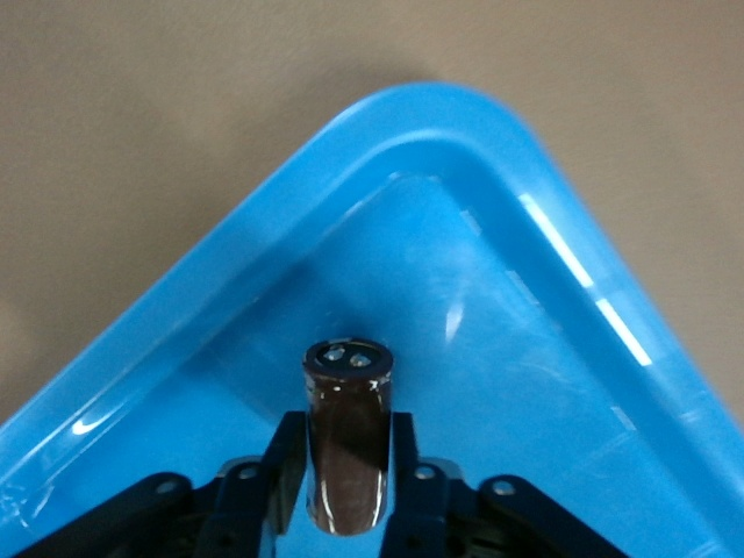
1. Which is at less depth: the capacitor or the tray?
tray
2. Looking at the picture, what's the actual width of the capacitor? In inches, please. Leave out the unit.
1.0
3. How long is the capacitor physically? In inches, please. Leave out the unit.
2.5
